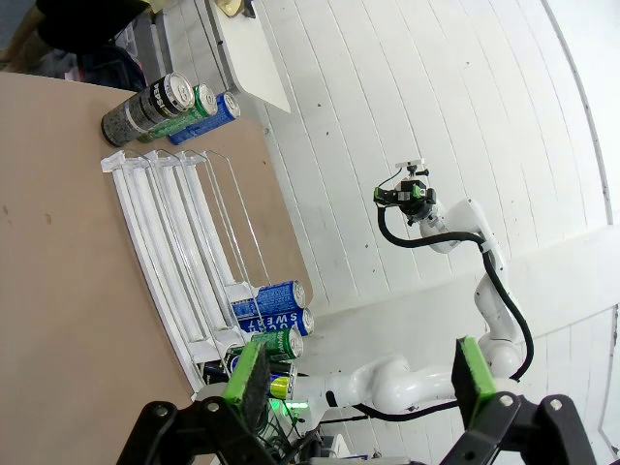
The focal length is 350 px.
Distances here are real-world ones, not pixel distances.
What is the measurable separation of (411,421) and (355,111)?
6.925 feet

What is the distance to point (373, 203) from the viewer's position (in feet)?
6.44

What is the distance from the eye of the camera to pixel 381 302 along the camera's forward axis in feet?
6.69

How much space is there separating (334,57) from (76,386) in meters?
1.97

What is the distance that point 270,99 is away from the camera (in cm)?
130.9

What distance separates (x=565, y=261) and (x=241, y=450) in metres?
2.28

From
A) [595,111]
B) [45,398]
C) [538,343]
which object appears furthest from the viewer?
[538,343]

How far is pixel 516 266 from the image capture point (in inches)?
72.66

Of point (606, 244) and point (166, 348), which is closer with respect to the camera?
point (166, 348)

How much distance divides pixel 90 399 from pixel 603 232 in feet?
8.08

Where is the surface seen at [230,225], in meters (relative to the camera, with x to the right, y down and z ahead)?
(-0.183, -0.053, 0.724)

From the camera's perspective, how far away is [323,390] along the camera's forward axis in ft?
3.28

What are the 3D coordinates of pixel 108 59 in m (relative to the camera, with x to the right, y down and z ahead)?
(-0.985, -0.900, 1.277)

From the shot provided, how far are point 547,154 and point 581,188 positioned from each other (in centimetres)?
31.8

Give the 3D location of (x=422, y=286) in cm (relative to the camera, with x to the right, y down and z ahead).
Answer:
(63.4, 21.6, 201.1)

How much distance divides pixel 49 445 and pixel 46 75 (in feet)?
4.88

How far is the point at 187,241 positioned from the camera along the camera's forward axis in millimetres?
564

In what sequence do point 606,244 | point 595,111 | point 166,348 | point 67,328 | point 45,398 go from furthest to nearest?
point 606,244 > point 595,111 > point 166,348 > point 67,328 > point 45,398

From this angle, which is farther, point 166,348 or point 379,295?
point 379,295

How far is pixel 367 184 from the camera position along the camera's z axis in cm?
194.1

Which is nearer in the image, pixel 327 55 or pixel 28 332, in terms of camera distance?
pixel 28 332

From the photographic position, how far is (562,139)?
1624 millimetres

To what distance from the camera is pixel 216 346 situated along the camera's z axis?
1.595 feet
